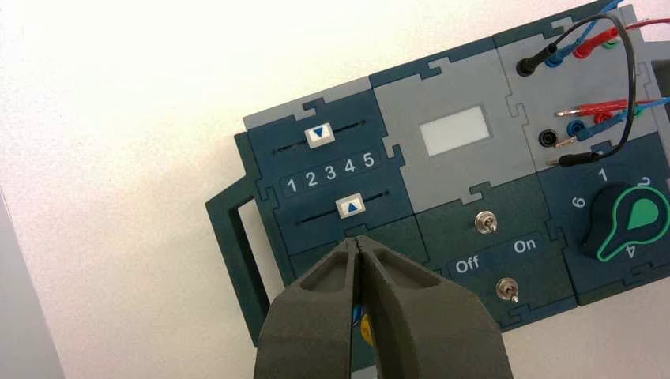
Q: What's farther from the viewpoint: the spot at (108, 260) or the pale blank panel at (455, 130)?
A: The spot at (108, 260)
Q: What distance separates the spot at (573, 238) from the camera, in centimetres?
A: 26.3 centimetres
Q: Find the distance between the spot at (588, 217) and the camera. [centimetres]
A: 26.3 centimetres
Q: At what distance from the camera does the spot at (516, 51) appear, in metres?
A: 0.260 metres
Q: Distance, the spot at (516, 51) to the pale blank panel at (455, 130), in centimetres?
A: 7.6 centimetres
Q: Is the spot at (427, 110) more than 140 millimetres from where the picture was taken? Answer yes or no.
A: Yes
